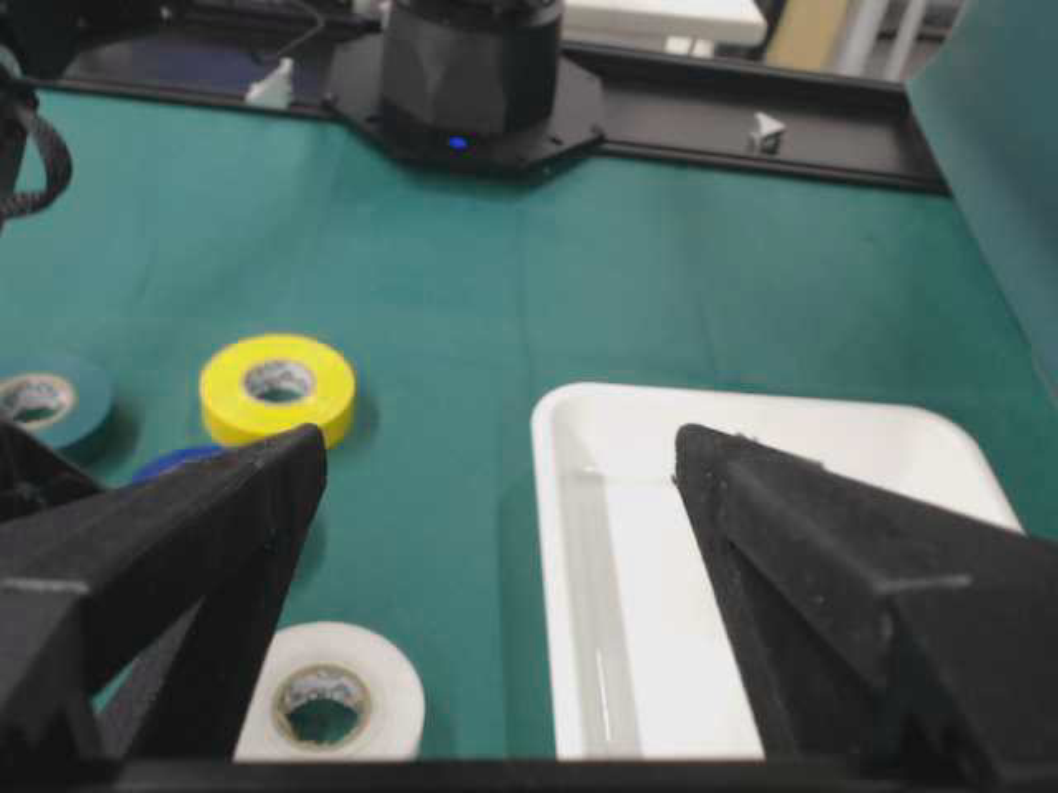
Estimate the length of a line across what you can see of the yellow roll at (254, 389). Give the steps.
Real size ≈ 7.1 cm
Edges: (200, 389), (354, 391)
Size in the image = sqrt((354 - 200)^2 + (391 - 389)^2) = 154 px
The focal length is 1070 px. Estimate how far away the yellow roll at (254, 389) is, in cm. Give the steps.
Depth = focal length * real size / size in the image = 1070 * 7.1 / 154 = 49.3 cm
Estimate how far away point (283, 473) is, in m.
0.14
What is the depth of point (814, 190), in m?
0.77
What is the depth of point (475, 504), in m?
0.50
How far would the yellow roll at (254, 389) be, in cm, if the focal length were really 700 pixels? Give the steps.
Depth = focal length * real size / size in the image = 700 * 7.1 / 154 = 32.3 cm
